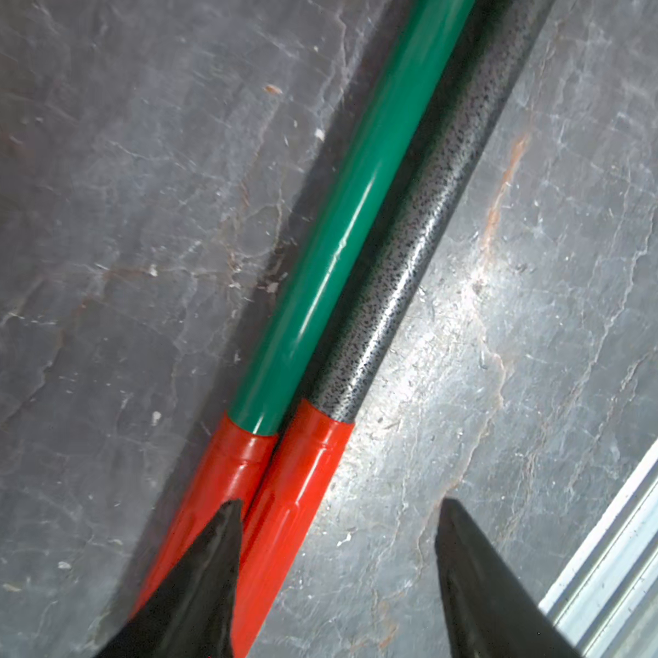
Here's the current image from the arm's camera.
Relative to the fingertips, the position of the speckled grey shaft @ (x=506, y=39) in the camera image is higher.
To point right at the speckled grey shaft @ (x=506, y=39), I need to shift 64 millimeters right and 114 millimeters up.
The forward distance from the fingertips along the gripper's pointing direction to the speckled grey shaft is 104 millimeters.
